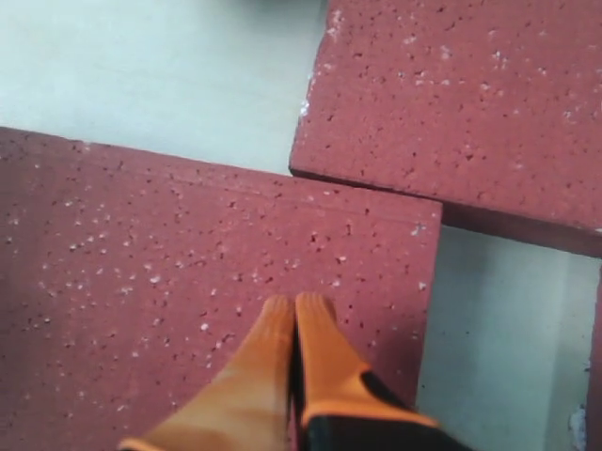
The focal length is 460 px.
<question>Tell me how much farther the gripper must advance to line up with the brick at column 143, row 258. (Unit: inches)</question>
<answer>About 1.8 inches along the axis.</answer>
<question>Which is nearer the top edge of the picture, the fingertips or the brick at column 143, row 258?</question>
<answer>The brick at column 143, row 258 is closer to the top edge than the fingertips.</answer>
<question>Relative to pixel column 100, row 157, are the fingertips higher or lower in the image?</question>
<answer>The fingertips are lower in the image.</answer>
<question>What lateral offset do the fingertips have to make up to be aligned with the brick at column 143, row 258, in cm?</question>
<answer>Maybe 5.3 centimeters to the left.</answer>
